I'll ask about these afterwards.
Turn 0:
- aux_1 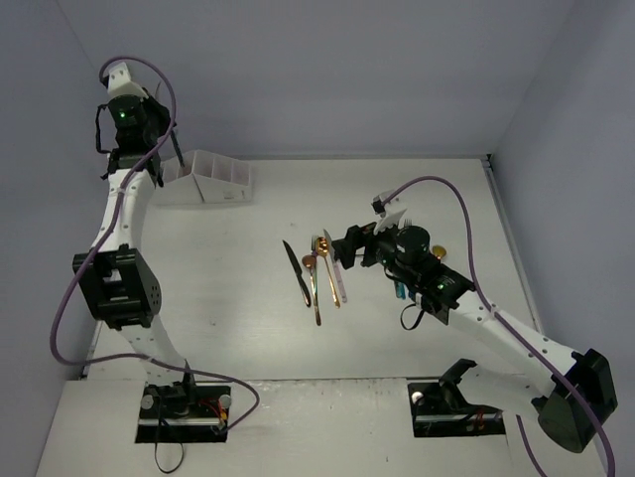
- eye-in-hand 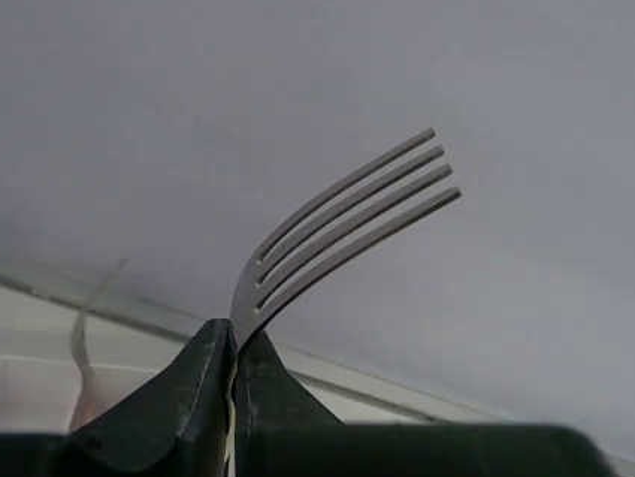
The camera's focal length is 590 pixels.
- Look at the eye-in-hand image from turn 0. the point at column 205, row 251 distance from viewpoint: 45.0 cm
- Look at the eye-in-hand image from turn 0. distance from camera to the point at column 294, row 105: 33.1 cm
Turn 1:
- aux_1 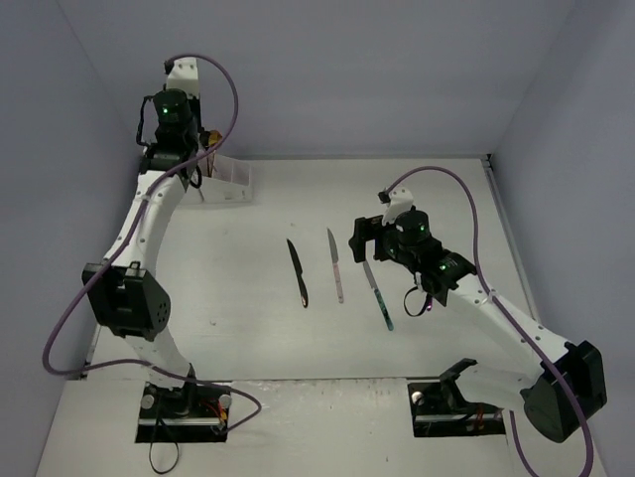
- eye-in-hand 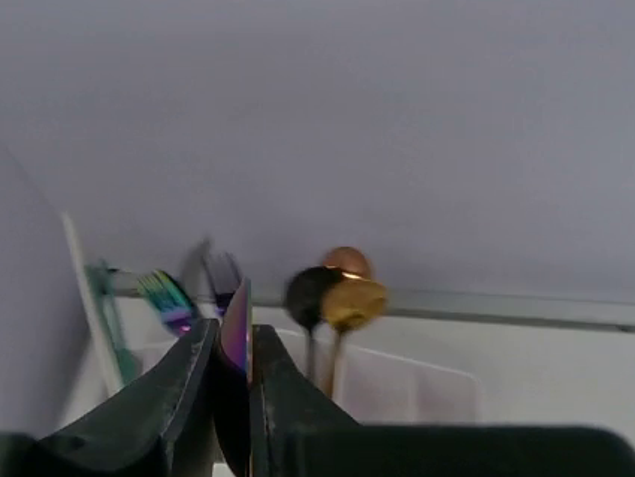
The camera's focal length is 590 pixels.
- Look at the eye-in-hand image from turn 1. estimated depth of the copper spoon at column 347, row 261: 39.2 cm
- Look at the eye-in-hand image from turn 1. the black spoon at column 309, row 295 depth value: 37.1 cm
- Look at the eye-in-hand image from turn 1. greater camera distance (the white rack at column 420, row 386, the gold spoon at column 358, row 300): the white rack
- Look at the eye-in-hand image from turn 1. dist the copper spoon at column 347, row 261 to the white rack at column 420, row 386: 11.9 cm
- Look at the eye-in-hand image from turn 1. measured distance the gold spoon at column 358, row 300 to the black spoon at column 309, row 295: 3.0 cm
